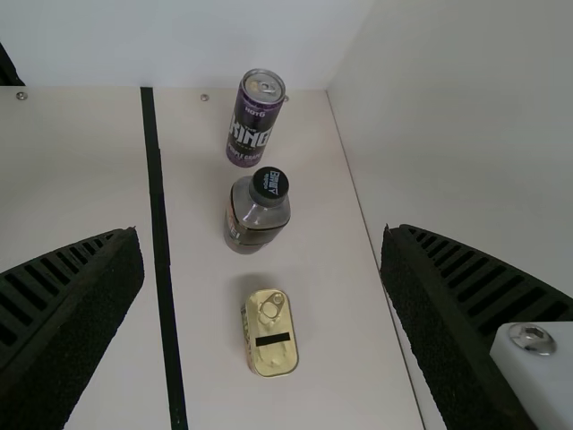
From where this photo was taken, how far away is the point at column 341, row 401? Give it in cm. 45.6 cm
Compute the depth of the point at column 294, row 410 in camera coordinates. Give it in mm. 437 mm
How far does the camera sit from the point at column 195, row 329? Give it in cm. 44.2 cm
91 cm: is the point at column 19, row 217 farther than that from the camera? no
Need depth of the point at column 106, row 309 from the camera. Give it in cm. 9.1 cm
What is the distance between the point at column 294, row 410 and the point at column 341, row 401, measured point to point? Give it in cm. 6.5 cm
